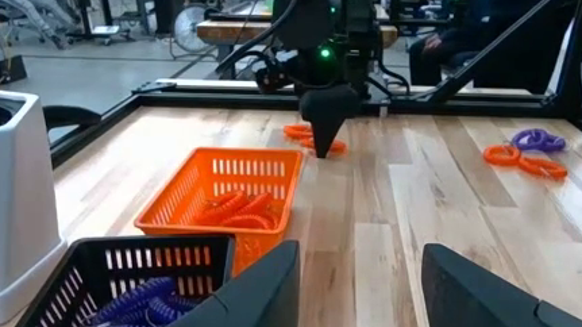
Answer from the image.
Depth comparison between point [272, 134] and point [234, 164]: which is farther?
Point [272, 134]
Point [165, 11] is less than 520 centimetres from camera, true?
Yes
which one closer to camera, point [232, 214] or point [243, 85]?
Point [232, 214]
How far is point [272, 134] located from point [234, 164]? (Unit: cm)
19.6 centimetres
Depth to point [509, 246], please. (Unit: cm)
37.8 centimetres
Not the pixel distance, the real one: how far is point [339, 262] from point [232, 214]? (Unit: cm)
11.1 centimetres
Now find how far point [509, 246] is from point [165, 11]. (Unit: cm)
388.1 centimetres
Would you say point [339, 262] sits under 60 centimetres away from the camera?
Yes
